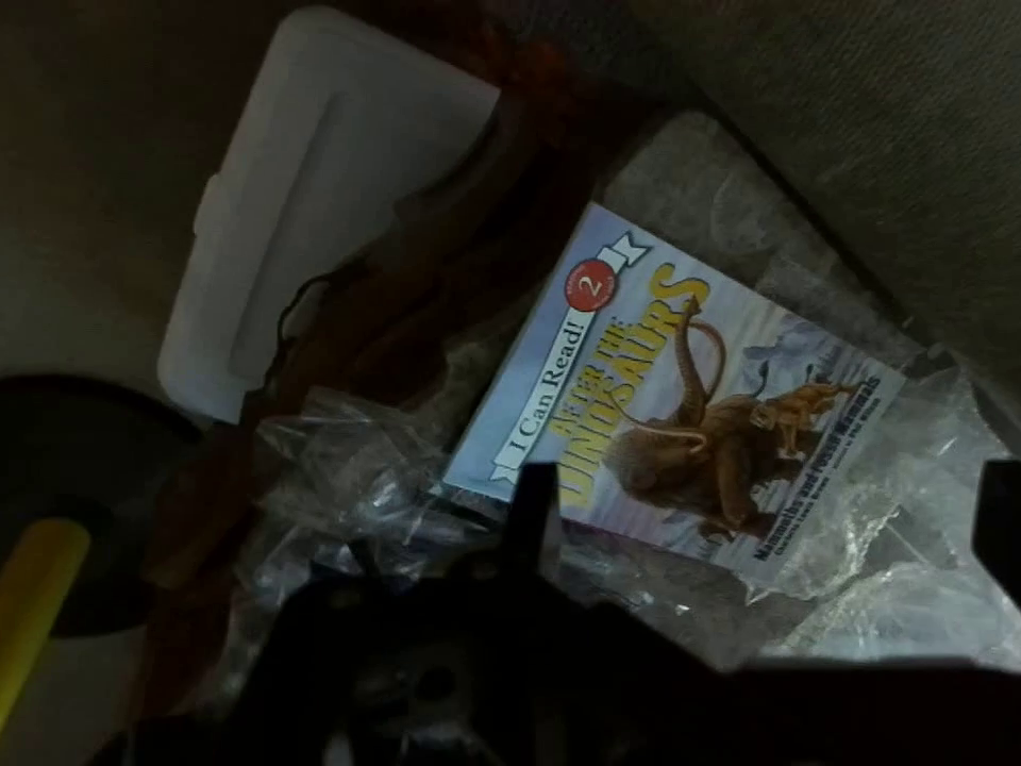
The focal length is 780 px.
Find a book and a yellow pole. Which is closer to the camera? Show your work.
Book: at (699, 405), depth ≈ 42.1 cm
Yellow pole: at (9, 629), depth ≈ 72.1 cm
Comparison: 42.1 < 72.1
Closer: book
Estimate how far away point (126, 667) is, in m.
1.017
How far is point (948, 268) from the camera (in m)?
0.346
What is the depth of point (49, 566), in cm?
80.7
